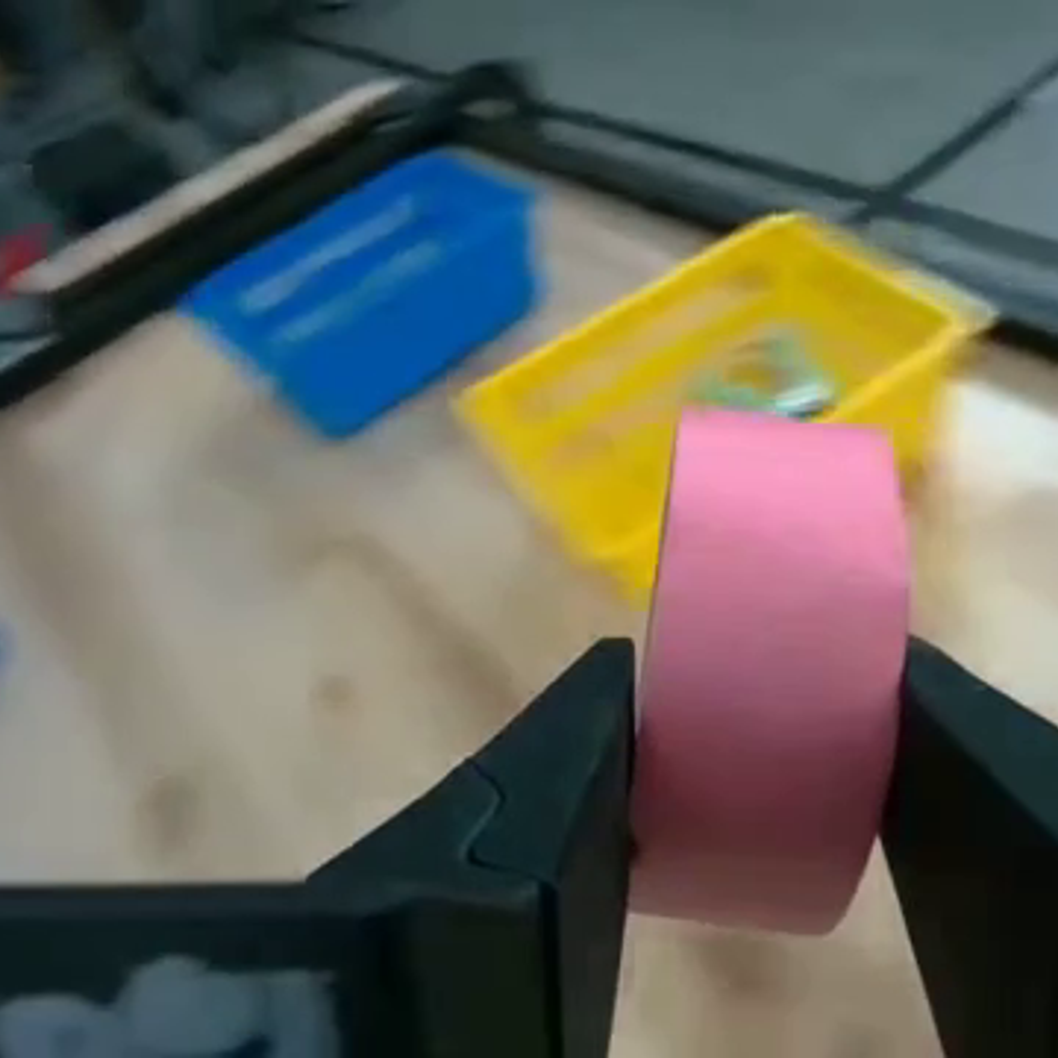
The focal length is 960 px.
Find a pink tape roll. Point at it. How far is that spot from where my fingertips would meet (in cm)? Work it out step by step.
Where the fingertips would meet: pixel (767, 687), depth: about 10.9 cm
Pink tape roll: pixel (783, 577), depth: about 9.4 cm
Forward = object depth - fingertip depth = 9.4 - 10.9 = -1.5 cm
Right of the fingertips: about 0.0 cm
Down from the fingertips: about -1.3 cm
Distance = sqrt(forward^2 + right^2 + down^2) = sqrt((-1.5)^2 + 0.0^2 + (-1.3)^2) = 2.0 cm
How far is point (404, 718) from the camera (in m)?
0.33
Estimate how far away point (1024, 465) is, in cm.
34.1
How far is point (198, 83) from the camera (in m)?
3.07
